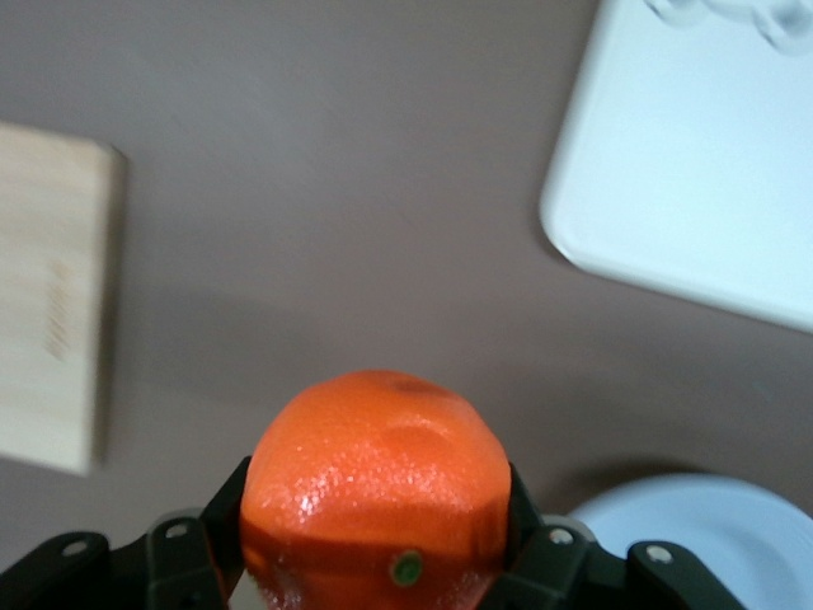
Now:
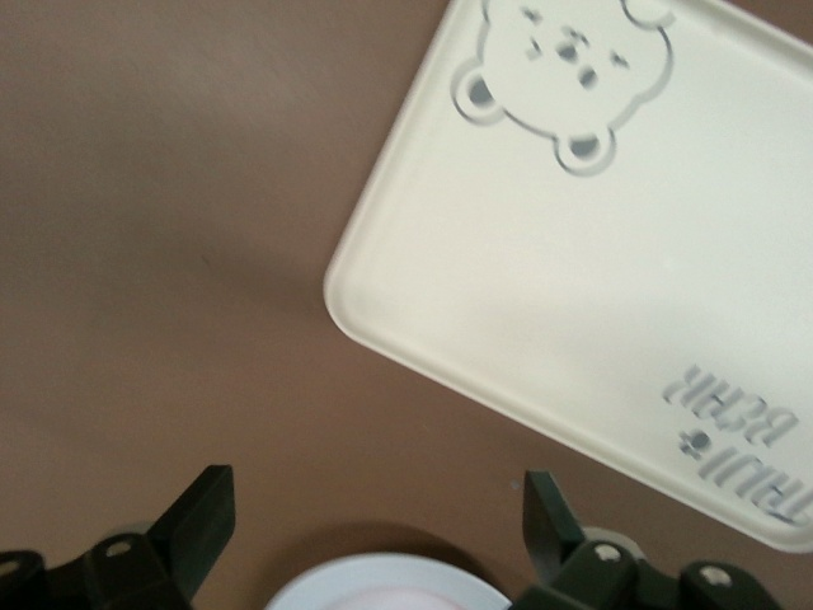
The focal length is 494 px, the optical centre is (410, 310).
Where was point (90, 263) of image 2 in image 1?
[289, 250]
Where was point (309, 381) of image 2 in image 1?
[532, 326]
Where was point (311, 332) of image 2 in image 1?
[529, 273]
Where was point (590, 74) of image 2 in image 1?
out of view
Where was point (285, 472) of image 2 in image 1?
[517, 427]
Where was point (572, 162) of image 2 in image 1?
[782, 37]
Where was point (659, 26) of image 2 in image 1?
out of view
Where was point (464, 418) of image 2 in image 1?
[700, 330]
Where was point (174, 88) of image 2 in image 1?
[359, 53]
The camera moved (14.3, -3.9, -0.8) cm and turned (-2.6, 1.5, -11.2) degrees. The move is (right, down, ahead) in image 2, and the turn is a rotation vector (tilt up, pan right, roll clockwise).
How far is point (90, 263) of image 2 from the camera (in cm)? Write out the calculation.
Same point in image 1: (289, 250)
Lens distortion: small
Without the rotation = (289, 250) rotated by (2.6, -1.5, 11.2) degrees = (291, 203)
Parallax in x = 291 - 90 = 201 px
Pixels from centre = 291 - 410 = -119 px
Depth = (focal length * move right - pixels from centre * move ahead) / parallax = (494 * 14.3 - (-119) * (-0.8)) / 201 = (7064.2 - 95.2) / 201 = 6969 / 201 = 34.7 cm
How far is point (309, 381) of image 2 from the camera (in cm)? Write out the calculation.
Same point in image 1: (532, 326)
Lens distortion: small
Without the rotation = (532, 326) rotated by (2.6, -1.5, 11.2) degrees = (515, 326)
Parallax in x = 515 - 309 = 206 px
Pixels from centre = 515 - 410 = 105 px
Depth = (focal length * move right - pixels from centre * move ahead) / parallax = (494 * 14.3 - 105 * (-0.8)) / 206 = (7064.2 - (-84)) / 206 = 7148.2 / 206 = 34.7 cm
